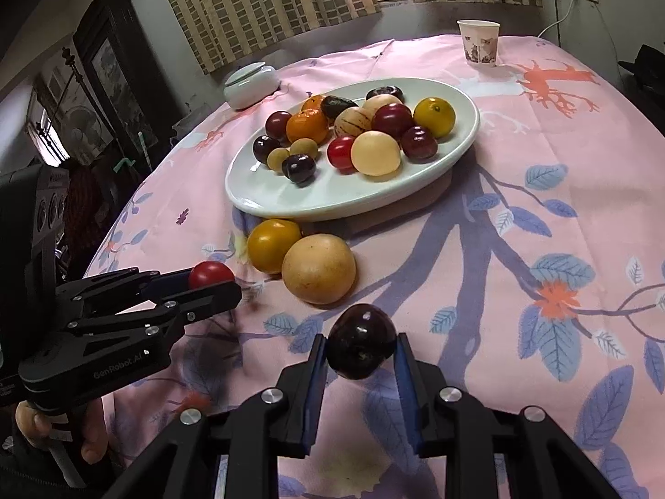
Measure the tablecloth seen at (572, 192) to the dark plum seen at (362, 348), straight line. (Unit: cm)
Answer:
Roughly 19.0 centimetres
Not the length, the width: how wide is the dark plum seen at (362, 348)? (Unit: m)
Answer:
Roughly 0.032 metres
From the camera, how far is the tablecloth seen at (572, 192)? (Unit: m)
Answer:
Roughly 0.163 metres
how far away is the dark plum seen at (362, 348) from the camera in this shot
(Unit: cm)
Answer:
Roughly 10.8 centimetres
